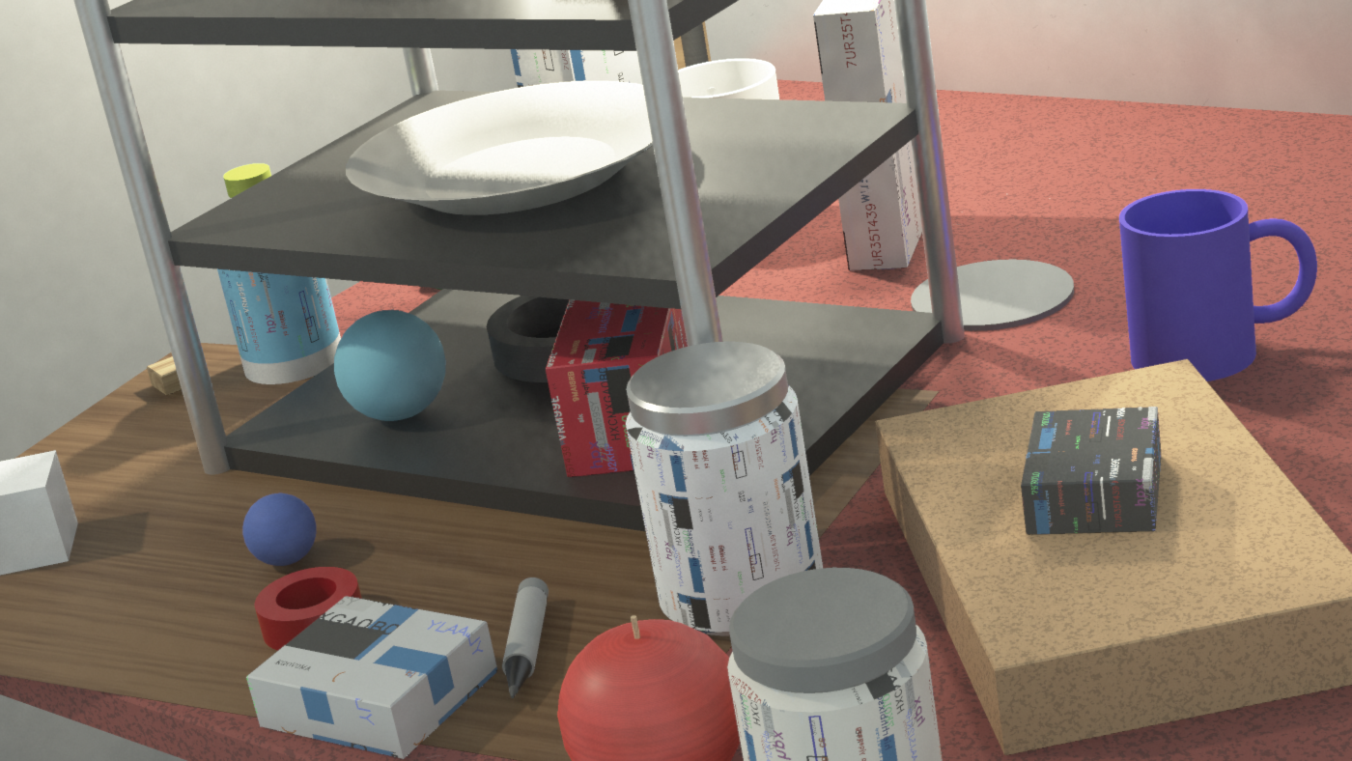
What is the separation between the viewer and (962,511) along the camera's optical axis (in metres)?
1.07

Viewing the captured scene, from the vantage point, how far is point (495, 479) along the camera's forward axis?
1.25m

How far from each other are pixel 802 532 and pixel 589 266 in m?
0.18

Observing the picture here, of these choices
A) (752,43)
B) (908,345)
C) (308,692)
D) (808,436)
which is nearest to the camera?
(308,692)

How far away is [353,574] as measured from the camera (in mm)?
1207

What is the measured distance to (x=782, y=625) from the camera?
869mm

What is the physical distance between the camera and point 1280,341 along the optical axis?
1.29m

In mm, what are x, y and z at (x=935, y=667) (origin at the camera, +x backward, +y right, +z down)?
(-1032, 120, 133)

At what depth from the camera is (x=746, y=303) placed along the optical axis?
1.42 meters

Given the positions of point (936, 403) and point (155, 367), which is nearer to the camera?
point (936, 403)

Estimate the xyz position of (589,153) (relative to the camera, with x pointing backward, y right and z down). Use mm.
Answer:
(-1305, -51, -133)

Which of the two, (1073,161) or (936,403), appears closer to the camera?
(936,403)

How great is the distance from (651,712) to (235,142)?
0.98 meters

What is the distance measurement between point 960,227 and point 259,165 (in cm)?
47.3

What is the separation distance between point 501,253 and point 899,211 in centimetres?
36.4

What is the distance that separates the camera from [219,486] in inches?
52.64

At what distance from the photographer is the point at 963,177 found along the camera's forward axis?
5.297ft

